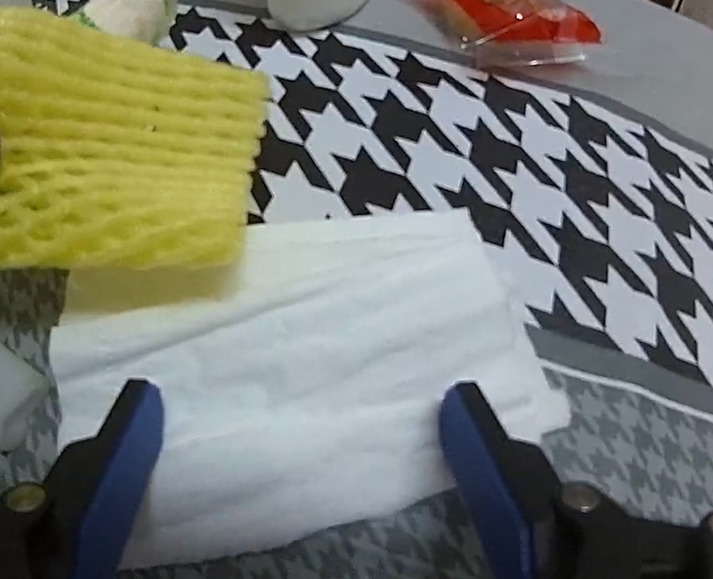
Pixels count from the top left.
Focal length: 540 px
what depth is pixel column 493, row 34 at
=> 19.7cm
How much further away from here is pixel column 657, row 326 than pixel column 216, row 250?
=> 3.6cm
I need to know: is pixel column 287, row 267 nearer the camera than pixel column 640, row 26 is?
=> yes
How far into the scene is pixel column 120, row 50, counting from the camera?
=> 11.4cm
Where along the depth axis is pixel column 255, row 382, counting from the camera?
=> 12.4cm
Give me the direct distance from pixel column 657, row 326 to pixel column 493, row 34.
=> 13.0cm
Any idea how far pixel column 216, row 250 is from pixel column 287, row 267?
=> 2.9cm
